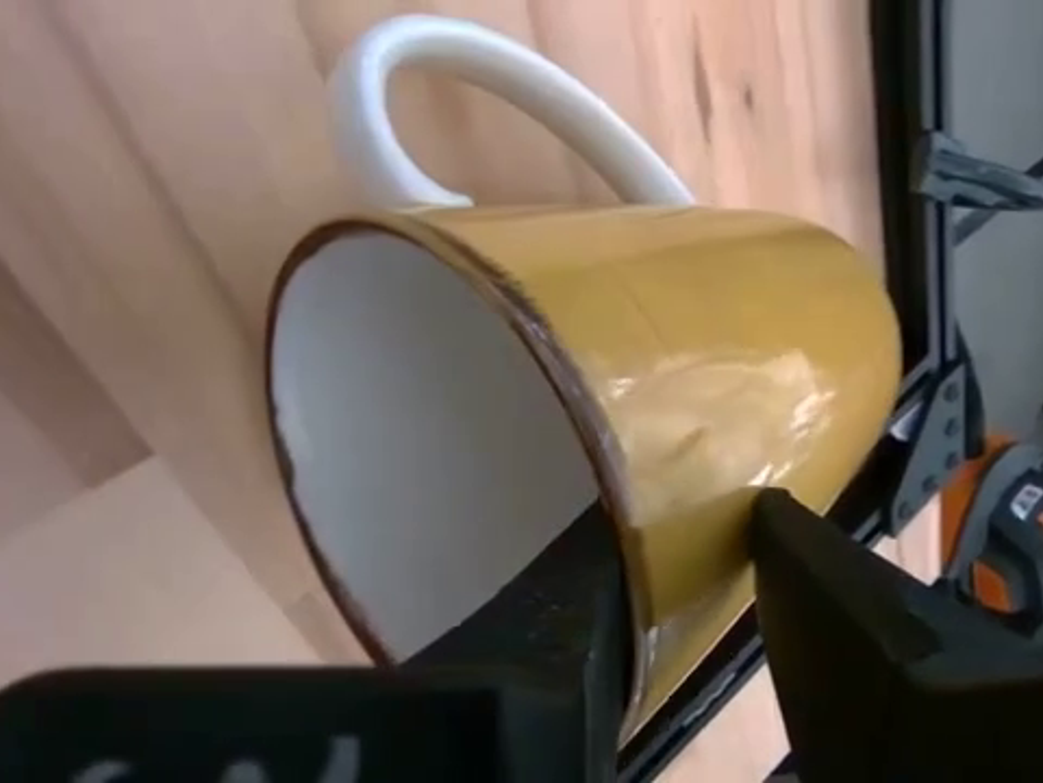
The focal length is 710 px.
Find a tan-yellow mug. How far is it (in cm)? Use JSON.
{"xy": [468, 340], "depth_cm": 13.7}
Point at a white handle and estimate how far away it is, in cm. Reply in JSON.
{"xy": [433, 42], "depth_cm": 14.1}
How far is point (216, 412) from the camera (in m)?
0.151
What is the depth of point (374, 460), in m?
0.145
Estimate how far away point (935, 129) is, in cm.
27.7
